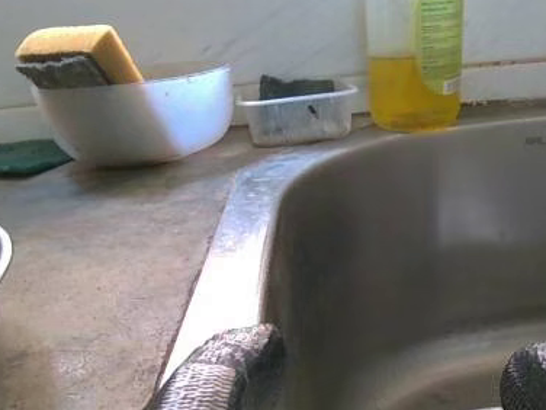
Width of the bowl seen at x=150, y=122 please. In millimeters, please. Approx. 53 mm
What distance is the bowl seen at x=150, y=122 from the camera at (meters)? Approx. 0.376 m
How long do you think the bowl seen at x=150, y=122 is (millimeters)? Approx. 117 mm
